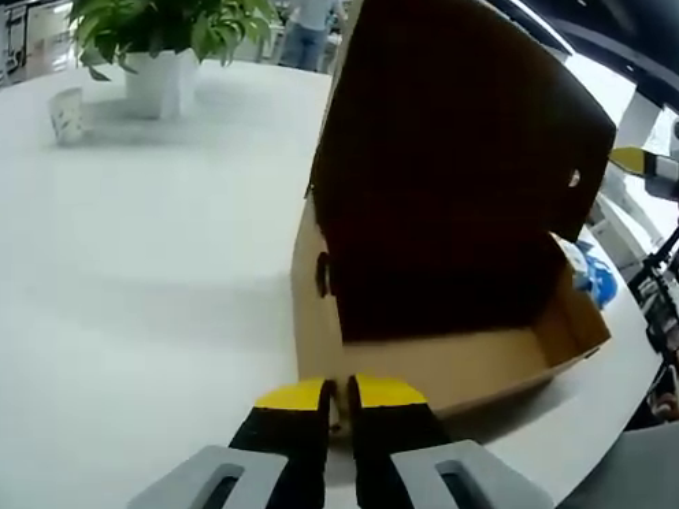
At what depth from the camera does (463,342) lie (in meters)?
0.242

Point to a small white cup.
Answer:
(69,112)

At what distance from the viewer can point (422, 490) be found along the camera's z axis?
45 millimetres

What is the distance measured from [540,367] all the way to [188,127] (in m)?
0.587

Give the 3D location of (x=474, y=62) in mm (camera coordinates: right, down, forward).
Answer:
(86, -122, 139)

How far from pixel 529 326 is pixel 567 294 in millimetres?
60

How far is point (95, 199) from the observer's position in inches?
9.44

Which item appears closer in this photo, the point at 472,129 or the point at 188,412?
the point at 188,412

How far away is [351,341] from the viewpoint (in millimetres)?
218

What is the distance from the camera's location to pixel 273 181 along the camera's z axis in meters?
0.344

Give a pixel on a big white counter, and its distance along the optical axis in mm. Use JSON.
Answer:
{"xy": [88, 289], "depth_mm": 176}

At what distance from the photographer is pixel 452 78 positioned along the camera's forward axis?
0.149 metres

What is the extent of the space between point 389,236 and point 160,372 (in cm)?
20.2

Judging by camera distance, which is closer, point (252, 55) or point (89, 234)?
point (89, 234)

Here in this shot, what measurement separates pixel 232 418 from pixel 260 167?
11.80 inches

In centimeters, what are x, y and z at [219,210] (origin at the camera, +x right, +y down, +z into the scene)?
(-12.5, -4.7, 28.4)

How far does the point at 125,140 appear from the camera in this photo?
330mm

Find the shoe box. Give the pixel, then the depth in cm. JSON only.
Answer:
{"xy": [430, 345], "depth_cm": 23.1}

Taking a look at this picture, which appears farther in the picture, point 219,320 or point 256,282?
point 256,282

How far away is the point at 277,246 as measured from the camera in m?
0.272

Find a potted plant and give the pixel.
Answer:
(163, 17)
